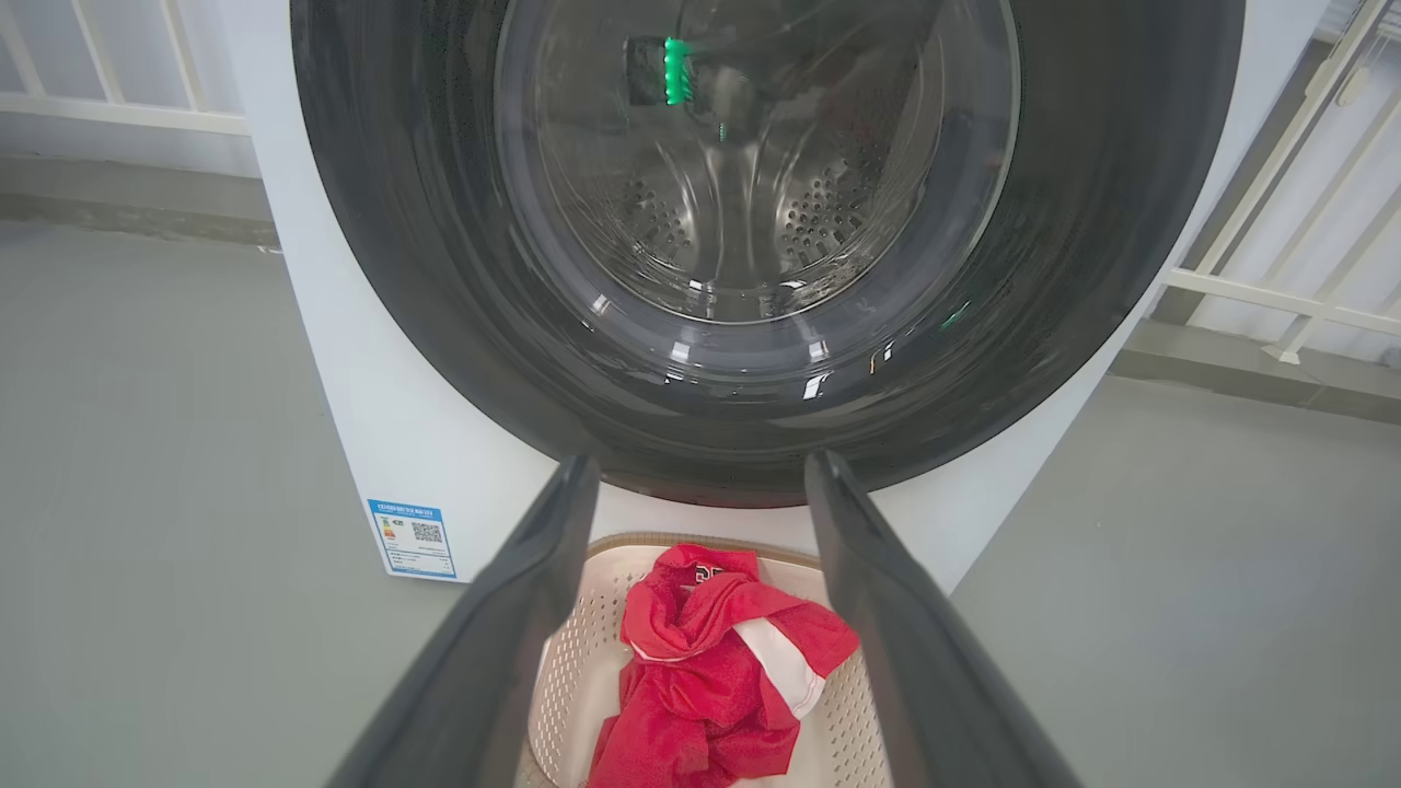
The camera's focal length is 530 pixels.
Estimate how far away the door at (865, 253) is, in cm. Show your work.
True span ≈ 47.6 cm
Endpoints: (355, 253), (1166, 253)
Apparent span = 1166 − 355 = 811 px
Depth = focal length × true span / apparent span = 530 × 47.6 / 811 = 31.1 cm
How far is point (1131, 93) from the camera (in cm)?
25.5
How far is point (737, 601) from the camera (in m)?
0.42
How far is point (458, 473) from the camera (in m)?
0.47
